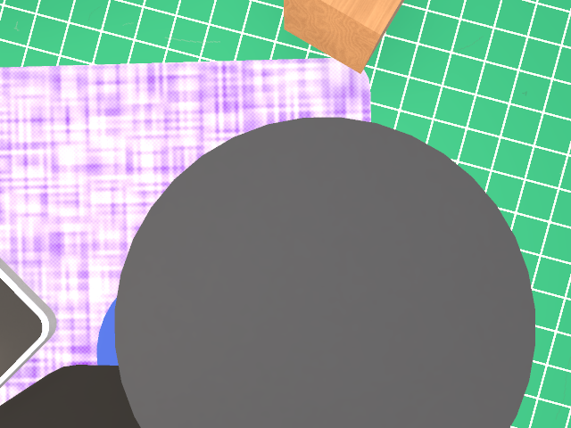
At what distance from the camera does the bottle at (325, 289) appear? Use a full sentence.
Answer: The estimated depth of the bottle at (325, 289) from the camera is 2.3 cm.
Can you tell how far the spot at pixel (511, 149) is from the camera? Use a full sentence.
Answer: From where the picture was taken, the spot at pixel (511, 149) is about 16.0 cm away.
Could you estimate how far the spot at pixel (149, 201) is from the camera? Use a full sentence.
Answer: In camera coordinates, the spot at pixel (149, 201) has a depth of 16.2 cm.
